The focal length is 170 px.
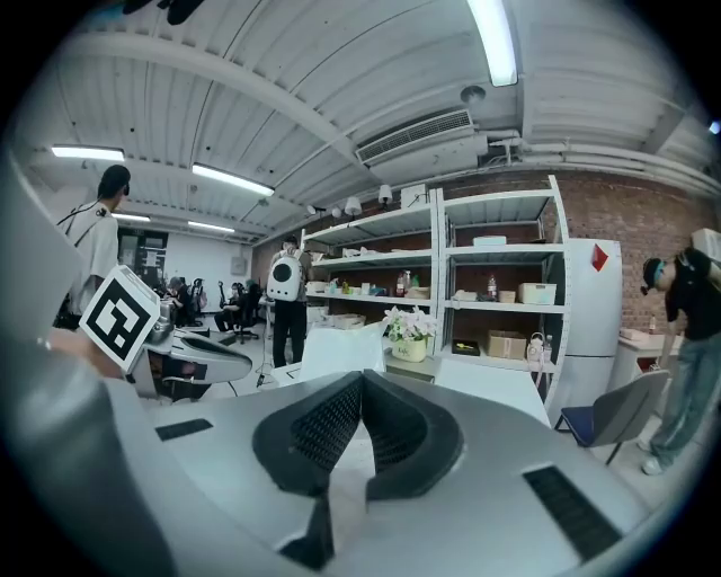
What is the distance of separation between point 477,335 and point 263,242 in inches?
231.52

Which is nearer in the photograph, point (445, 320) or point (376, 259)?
point (445, 320)

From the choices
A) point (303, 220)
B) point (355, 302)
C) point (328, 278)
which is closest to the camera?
point (355, 302)

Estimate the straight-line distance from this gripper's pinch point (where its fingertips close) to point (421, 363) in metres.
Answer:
0.548

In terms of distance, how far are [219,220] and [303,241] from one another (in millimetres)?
3390

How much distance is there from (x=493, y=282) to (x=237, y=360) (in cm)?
156.1

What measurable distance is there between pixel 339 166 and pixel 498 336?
2858 mm

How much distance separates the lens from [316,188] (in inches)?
109.51

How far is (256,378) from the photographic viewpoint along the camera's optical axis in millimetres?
1694

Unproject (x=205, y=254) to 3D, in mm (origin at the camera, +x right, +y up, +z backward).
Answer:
(-5047, 1131, -4316)

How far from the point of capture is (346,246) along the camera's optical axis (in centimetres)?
272.2

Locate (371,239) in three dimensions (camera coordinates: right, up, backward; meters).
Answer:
(0.136, 0.732, -2.456)

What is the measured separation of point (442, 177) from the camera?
1725 millimetres

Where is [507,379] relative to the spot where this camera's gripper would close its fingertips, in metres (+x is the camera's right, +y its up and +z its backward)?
(0.538, -0.276, -0.361)

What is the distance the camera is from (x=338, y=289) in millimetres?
2050

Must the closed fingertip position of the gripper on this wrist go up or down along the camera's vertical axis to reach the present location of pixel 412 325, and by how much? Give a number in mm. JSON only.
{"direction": "down", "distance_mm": 65}

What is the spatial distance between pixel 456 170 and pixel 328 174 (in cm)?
185.4

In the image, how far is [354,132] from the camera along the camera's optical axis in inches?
61.20

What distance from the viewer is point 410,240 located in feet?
6.927

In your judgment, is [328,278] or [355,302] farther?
[328,278]

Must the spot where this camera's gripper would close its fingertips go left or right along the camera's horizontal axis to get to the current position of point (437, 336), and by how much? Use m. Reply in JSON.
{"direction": "right", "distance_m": 0.621}

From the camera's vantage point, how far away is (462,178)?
1724mm

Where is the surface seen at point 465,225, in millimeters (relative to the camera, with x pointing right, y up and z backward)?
(1156, 704, -1668)

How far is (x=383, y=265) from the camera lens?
2.164 m

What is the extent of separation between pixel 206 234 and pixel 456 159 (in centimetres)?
646.1

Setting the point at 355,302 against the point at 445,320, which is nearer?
the point at 445,320

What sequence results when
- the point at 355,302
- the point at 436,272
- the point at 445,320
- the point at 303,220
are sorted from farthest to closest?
1. the point at 303,220
2. the point at 355,302
3. the point at 445,320
4. the point at 436,272
